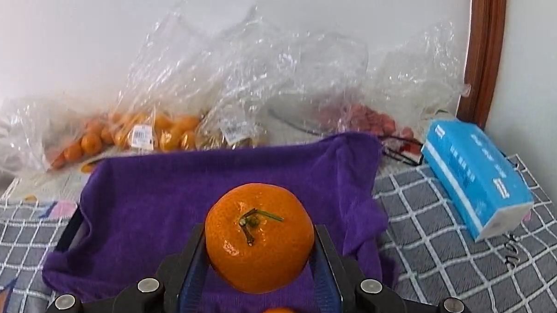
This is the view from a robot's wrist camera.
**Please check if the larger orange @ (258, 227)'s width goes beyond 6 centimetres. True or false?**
false

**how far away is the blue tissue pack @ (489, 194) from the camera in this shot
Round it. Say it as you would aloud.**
twenty-two centimetres

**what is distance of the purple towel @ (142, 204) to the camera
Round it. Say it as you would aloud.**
thirty-four centimetres

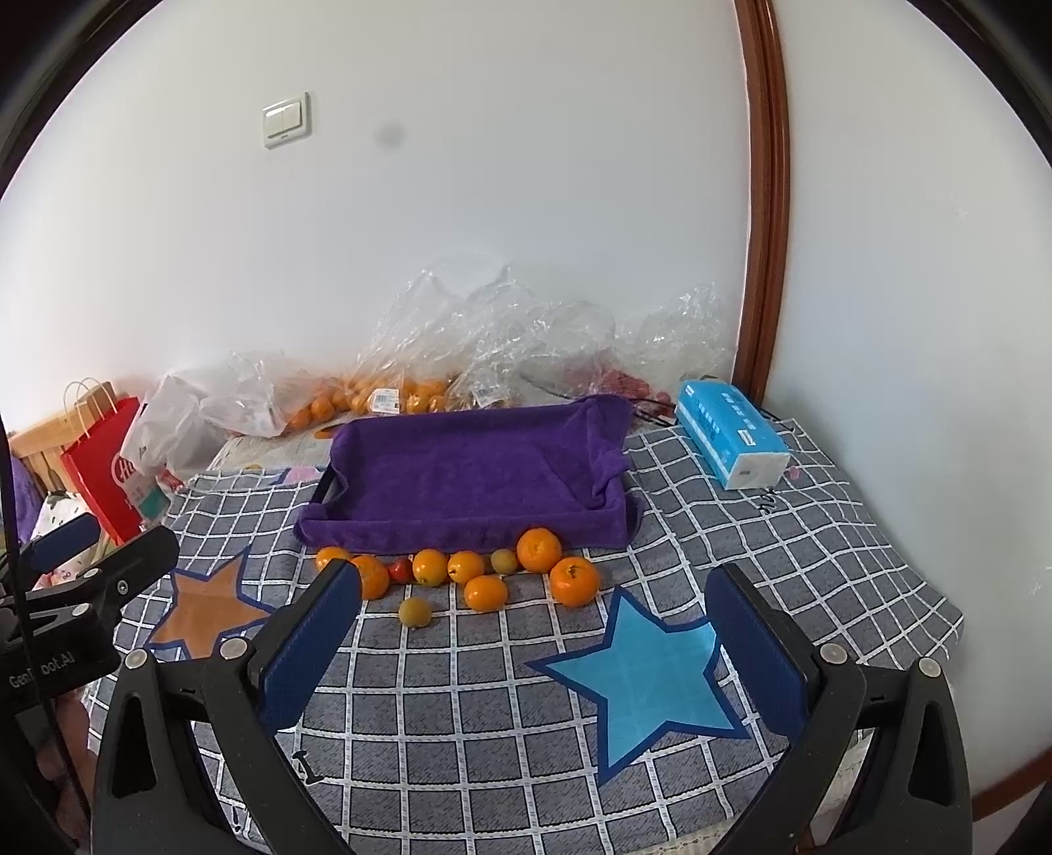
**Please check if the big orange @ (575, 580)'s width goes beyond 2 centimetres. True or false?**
true

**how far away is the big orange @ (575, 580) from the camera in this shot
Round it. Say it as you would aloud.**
thirty-one centimetres

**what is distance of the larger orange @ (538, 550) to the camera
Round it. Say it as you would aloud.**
thirty-four centimetres

